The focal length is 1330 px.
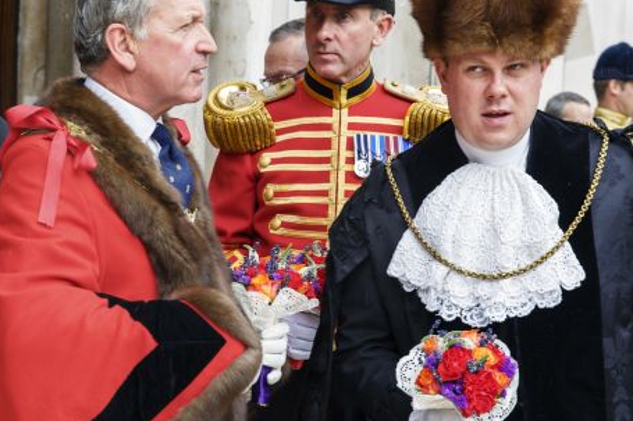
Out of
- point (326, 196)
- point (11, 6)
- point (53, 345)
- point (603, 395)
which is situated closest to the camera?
point (53, 345)

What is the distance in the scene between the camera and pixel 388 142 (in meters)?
4.01

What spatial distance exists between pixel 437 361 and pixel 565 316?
466mm

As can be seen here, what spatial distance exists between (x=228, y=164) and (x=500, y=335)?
1.26m

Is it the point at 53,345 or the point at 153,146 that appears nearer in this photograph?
the point at 53,345

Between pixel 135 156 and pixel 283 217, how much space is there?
1193mm

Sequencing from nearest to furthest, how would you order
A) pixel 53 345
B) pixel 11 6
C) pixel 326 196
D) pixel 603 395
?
pixel 53 345
pixel 603 395
pixel 326 196
pixel 11 6

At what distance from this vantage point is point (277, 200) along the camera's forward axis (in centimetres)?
392

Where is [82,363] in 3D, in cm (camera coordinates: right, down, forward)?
(-44, 28, 247)

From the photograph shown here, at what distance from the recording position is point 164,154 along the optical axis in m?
3.03

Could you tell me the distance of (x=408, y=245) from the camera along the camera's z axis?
10.1ft

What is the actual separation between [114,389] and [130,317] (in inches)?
5.5

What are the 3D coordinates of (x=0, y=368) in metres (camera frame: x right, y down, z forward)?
(-0.60, 0.30, 2.51)

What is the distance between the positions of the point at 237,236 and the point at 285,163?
264mm

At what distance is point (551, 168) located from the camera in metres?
3.12

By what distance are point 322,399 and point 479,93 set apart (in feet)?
2.66

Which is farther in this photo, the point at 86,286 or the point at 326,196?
the point at 326,196

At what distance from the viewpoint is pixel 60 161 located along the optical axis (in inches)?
103

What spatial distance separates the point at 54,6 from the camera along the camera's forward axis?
17.9 feet

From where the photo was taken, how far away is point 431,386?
266 centimetres

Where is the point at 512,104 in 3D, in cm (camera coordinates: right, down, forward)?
(44, -24, 301)

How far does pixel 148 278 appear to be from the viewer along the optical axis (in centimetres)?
273
